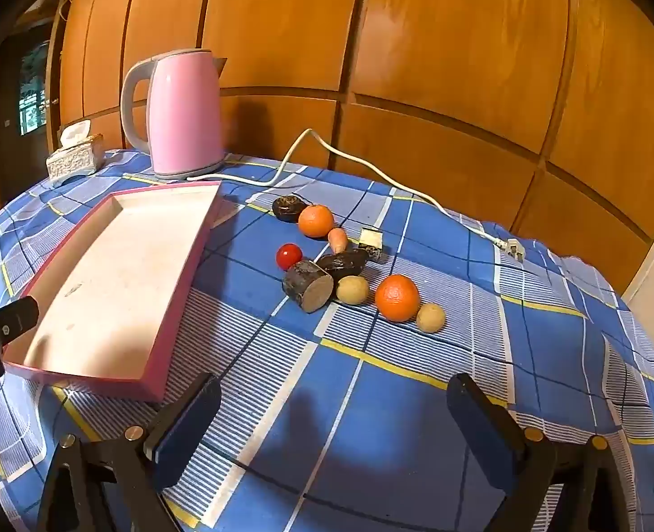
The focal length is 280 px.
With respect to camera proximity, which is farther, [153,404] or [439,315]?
[439,315]

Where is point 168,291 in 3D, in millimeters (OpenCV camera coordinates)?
(-138, 19, 211)

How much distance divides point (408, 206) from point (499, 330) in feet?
0.80

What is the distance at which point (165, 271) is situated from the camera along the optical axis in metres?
0.23

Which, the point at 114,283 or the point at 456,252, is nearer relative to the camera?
the point at 114,283

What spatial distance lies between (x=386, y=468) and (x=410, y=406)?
0.163ft

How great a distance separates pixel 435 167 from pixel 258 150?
37.4 cm

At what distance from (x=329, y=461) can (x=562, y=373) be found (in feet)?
0.85

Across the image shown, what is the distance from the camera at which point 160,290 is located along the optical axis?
0.21 m

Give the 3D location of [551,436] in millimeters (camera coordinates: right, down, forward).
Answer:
(191, 138, 141)

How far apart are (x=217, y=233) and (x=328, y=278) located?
159 millimetres

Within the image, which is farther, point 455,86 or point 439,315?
point 455,86

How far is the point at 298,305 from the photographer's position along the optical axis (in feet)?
0.76

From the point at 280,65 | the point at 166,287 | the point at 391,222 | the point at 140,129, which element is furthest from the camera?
the point at 140,129

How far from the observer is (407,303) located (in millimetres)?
217

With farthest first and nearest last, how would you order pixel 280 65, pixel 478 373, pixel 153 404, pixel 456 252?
pixel 280 65
pixel 456 252
pixel 478 373
pixel 153 404

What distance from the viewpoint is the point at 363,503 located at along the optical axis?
0.355ft

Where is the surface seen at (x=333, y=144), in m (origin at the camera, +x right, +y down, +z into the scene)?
(0.011, -0.245, 0.517)

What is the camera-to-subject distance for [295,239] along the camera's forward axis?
316 millimetres

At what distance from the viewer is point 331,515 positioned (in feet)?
0.33

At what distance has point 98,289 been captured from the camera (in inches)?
7.84

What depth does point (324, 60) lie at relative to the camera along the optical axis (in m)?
0.42

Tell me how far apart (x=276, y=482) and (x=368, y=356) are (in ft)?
0.37
